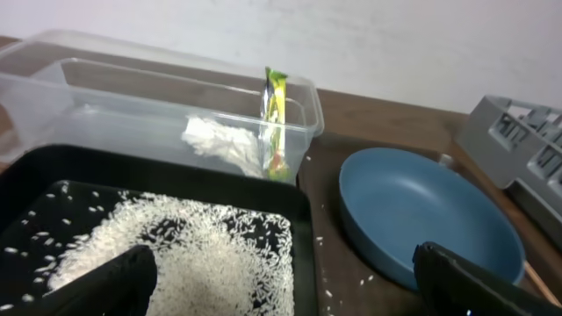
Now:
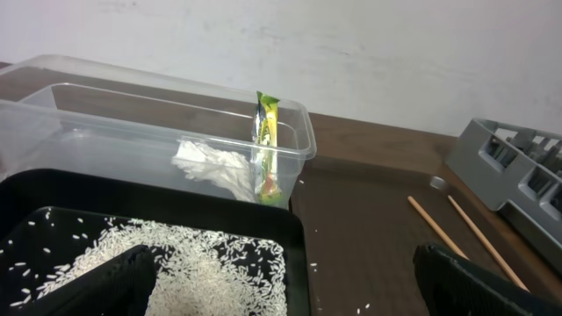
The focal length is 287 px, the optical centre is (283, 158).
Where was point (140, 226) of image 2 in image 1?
[153, 200]
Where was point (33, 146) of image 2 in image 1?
[47, 121]
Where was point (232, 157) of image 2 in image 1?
[240, 133]
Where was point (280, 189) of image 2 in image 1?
[288, 165]
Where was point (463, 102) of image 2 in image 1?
[476, 78]
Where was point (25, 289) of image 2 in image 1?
[49, 256]
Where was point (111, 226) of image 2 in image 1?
[124, 199]
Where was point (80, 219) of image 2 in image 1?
[95, 193]
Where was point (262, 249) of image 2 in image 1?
[269, 223]
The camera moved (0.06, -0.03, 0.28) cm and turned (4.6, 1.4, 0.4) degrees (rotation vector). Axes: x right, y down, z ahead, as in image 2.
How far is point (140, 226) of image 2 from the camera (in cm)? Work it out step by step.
Match in image 1: (153, 200)
Lens distortion: small
With the camera's turn undone = (153, 200) rotated by (-4.6, -1.4, -0.4) degrees = (143, 225)
Parallax in x = 143 − 140 = 3 px, too small to triangulate
Depth ≈ 28.2 cm
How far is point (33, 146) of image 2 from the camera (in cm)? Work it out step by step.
Match in image 1: (47, 121)
Lens distortion: small
With the camera's turn undone = (47, 121) rotated by (-4.6, -1.4, -0.4) degrees = (37, 145)
Parallax in x = 37 − 33 = 4 px, too small to triangulate
Depth ≈ 26.1 cm
